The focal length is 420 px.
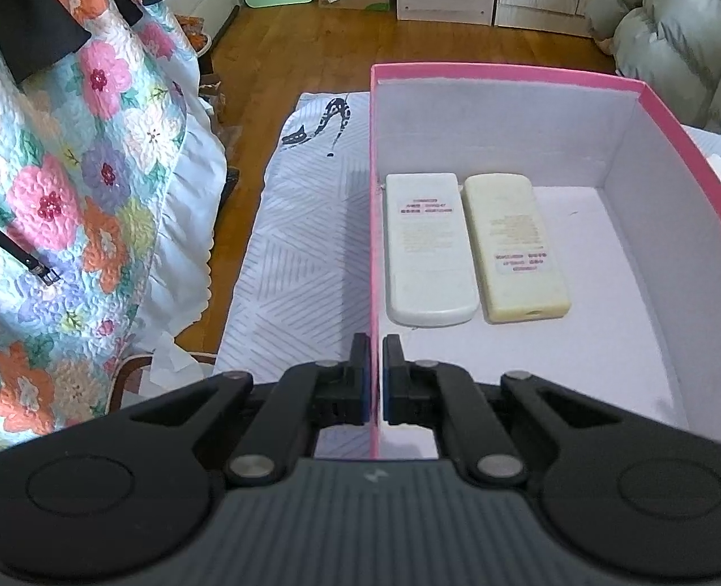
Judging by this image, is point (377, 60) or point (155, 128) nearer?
point (155, 128)

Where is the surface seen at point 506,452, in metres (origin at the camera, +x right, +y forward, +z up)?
(0.024, 0.065, -0.027)

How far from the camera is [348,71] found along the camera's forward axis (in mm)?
1479

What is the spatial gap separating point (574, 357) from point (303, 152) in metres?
0.274

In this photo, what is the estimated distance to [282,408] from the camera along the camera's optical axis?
0.081 metres

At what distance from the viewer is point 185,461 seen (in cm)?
6.2

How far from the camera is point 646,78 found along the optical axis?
0.708 meters

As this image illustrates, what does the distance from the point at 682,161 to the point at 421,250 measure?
7.34 inches

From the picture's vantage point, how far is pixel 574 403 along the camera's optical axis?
0.077m

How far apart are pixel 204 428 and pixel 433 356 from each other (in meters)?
0.193

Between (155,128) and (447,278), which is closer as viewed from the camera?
(447,278)

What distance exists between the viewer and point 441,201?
0.954 ft

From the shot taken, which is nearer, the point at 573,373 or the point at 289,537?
the point at 289,537

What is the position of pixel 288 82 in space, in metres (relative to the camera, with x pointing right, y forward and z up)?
(-0.286, 1.475, 0.808)

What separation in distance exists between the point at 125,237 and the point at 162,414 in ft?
2.735

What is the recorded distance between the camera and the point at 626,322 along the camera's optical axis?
247 millimetres

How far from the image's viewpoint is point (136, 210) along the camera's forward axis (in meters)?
0.815

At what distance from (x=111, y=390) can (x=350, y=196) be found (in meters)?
0.811

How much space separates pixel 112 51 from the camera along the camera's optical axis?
2.138 feet

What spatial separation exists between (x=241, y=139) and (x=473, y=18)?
1.222 m

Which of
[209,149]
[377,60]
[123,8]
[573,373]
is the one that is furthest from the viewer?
[377,60]

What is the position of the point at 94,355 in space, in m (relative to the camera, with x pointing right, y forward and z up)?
(-0.548, 0.744, -0.144)

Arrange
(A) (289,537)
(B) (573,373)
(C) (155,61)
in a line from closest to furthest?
(A) (289,537)
(B) (573,373)
(C) (155,61)
